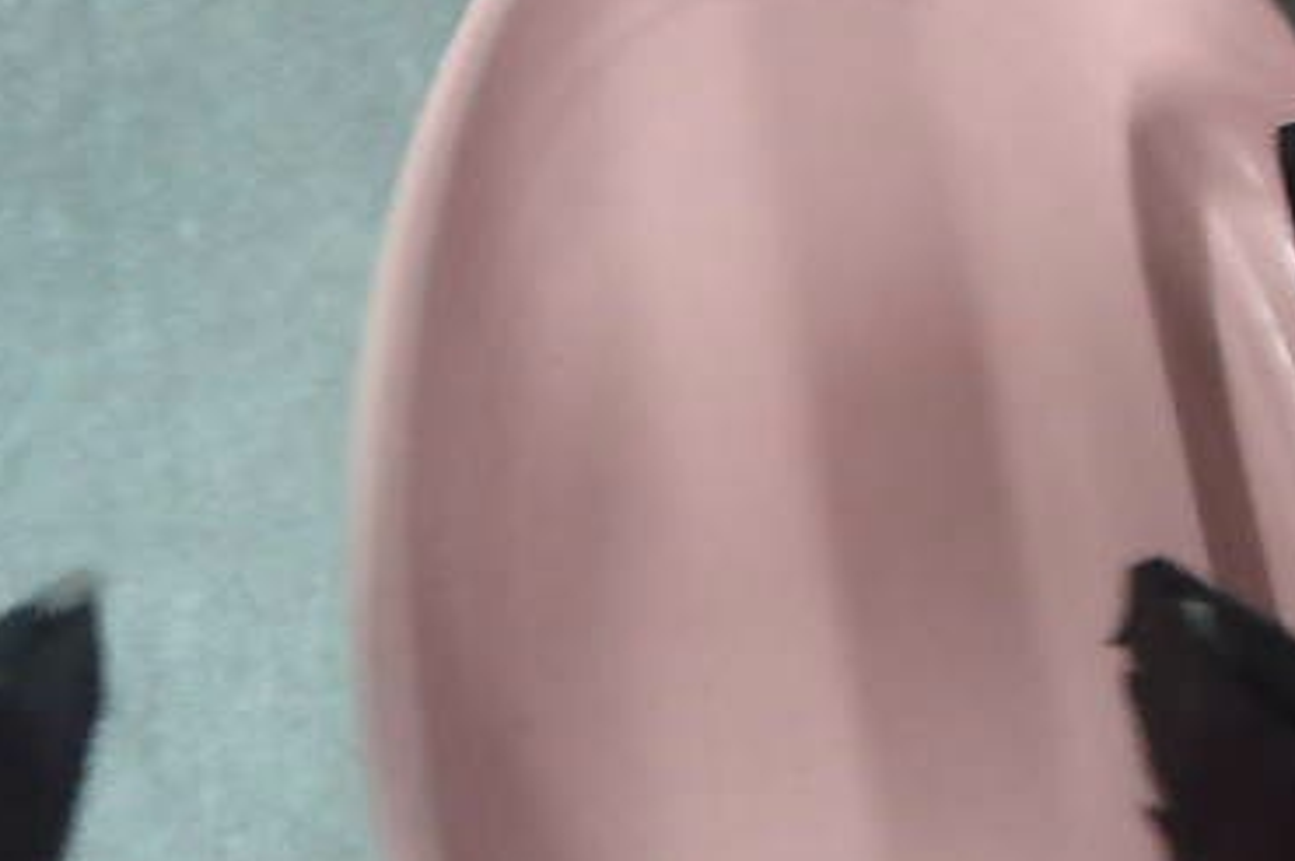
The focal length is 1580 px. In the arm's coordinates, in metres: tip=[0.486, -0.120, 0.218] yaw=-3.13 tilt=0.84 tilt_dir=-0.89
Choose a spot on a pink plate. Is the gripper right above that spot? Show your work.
Pink plate: pixel (873, 449)
Where the gripper would land: (1093, 638)
Offset right in the picture ~ -0.016 m
Offset up in the picture ~ 0.022 m
Picture right, in the arm's axes = (cos(yaw), sin(yaw)) = (cos(-3.13), sin(-3.13)) = (-1.000, -0.012)
Picture up, in the arm's axes = (-sin(yaw), cos(yaw)) = (0.012, -1.000)
Move = offset right * picture right + offset up * picture up = -0.016 * (-1.000, -0.012) + 0.022 * (0.012, -1.000) = (0.016, -0.022) m
Target = tip + move = (0.486, -0.120) + (0.016, -0.022) = (0.502, -0.142) m
Distance to move = sqrt(0.016**2 + (-0.022)**2) = 0.027 m
Lined up (within 0.02 m)? 0.027 >= 0.02, so no
